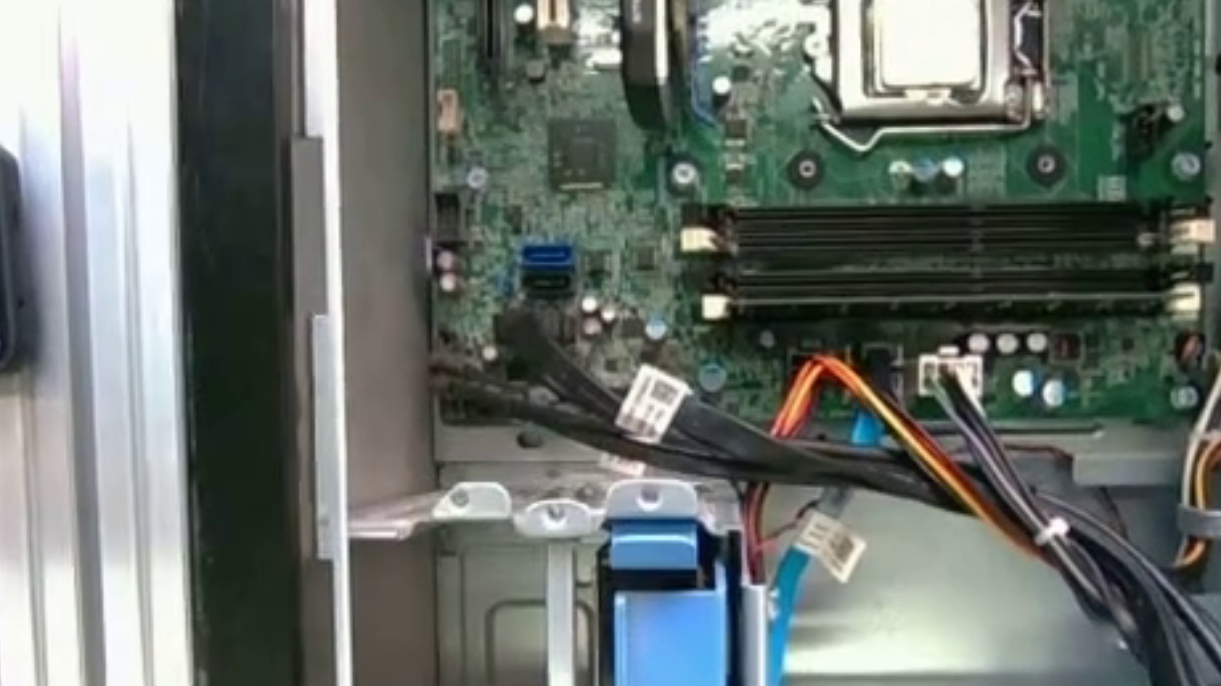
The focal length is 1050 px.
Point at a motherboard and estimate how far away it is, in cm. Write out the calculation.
Position in the image: (793, 91)
Edge pixels: (433, 124), (1206, 124)
Size in the image = 1206 - 433 = 773 px
Actual size ~ 24.4 cm
Depth = focal length * actual size / size in the image = 1050 * 24.4 / 773 = 33.1 cm
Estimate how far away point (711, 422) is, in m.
0.268
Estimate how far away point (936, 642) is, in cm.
35.4
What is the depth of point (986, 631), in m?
0.353
